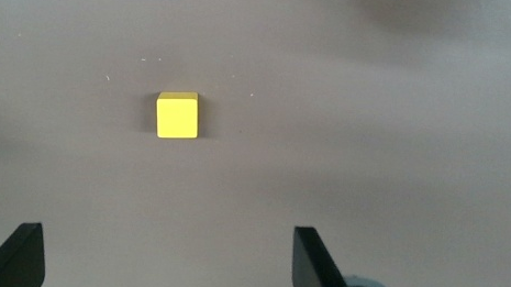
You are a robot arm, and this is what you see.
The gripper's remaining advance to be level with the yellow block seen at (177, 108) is 35.8 centimeters.
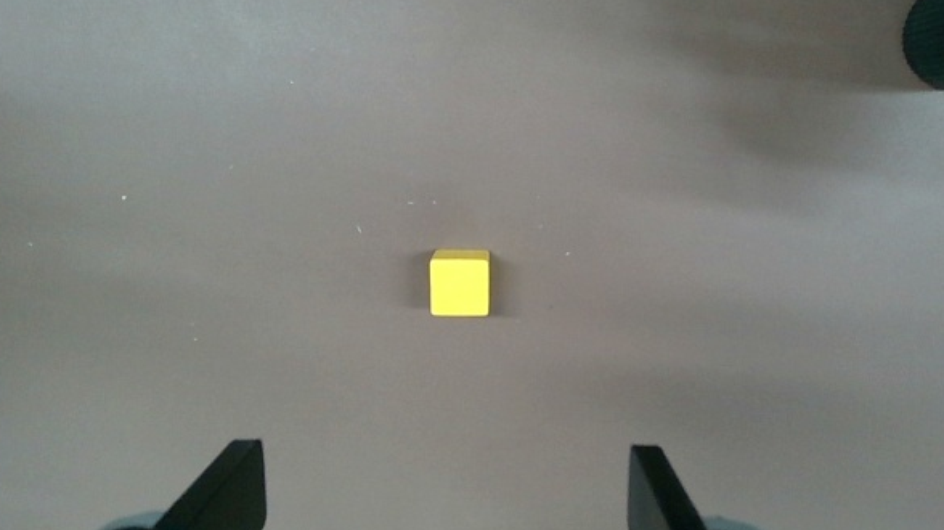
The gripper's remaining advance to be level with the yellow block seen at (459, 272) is 36.1 centimeters.
